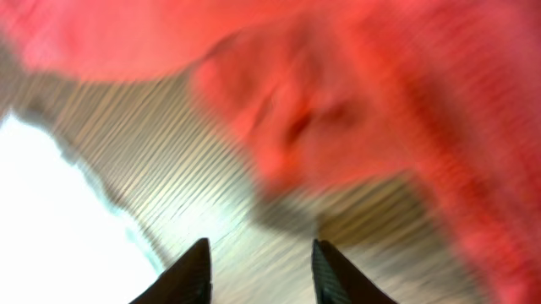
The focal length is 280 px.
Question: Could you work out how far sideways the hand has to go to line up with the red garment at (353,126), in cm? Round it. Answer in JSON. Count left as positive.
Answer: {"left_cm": -3}

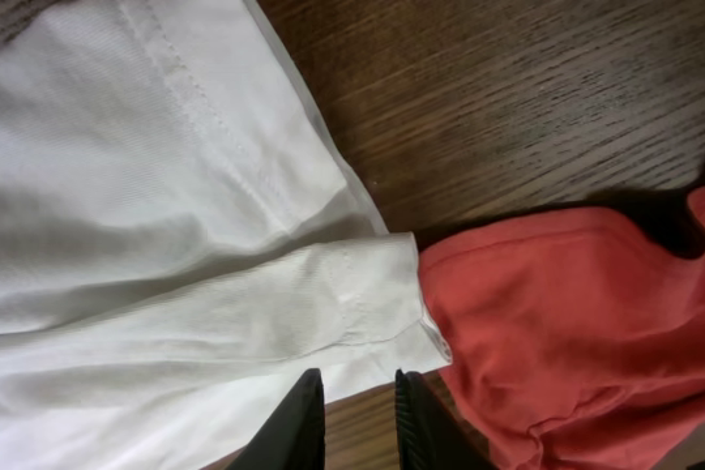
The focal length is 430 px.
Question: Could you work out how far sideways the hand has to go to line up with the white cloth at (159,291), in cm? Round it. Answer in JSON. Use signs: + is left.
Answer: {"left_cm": 6}

